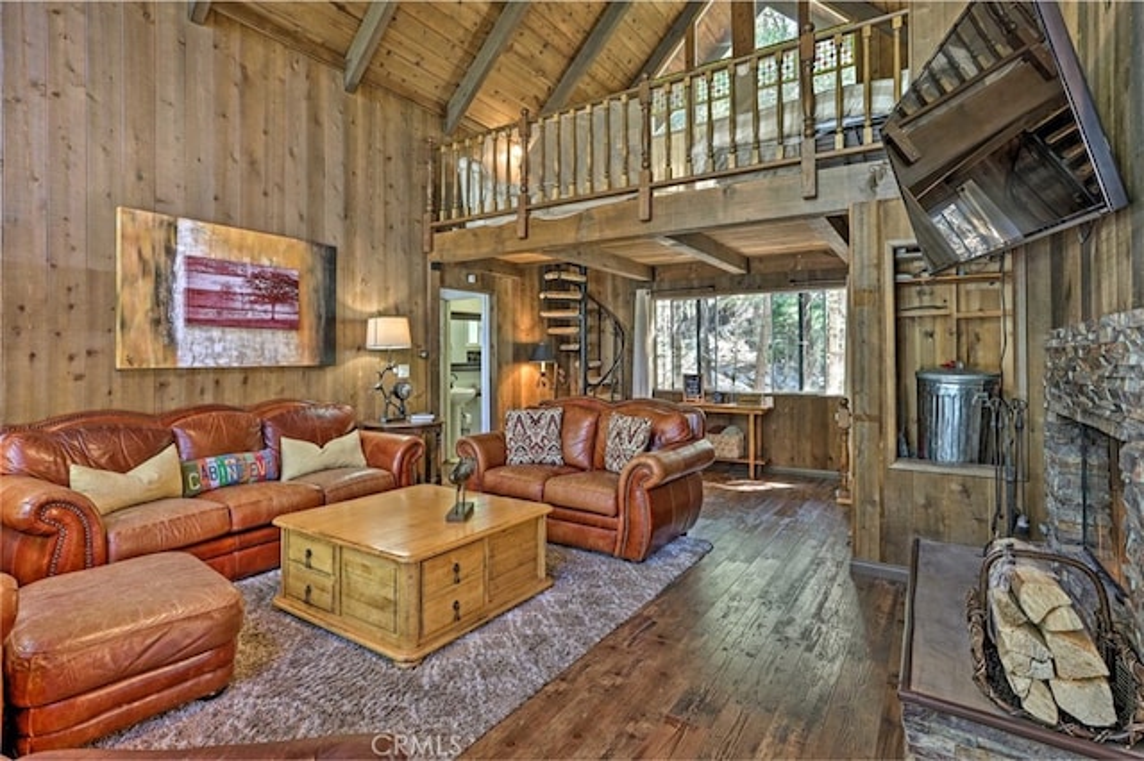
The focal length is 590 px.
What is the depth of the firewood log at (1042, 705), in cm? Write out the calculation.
Opposite edges: (1021, 699), (1059, 719)
True size ≈ 11.0 cm
Size in pixels = √((1059 − 1021)² + (719 − 699)²) = 43 px
Depth = focal length × true size ÷ size in pixels = 590 × 11.0 ÷ 43 = 150.9 cm
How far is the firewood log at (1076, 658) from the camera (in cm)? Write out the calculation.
Opposite edges: (1043, 632), (1108, 676)
True size ≈ 20.1 cm
Size in pixels = √((1108 − 1043)² + (676 − 632)²) = 78 px
Depth = focal length × true size ÷ size in pixels = 590 × 20.1 ÷ 78 = 152.0 cm
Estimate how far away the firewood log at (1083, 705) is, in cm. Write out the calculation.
Opposite edges: (1055, 701), (1114, 701)
True size ≈ 14.7 cm
Size in pixels = 1114 − 1055 = 59 px
Depth = focal length × true size ÷ size in pixels = 590 × 14.7 ÷ 59 = 147.0 cm
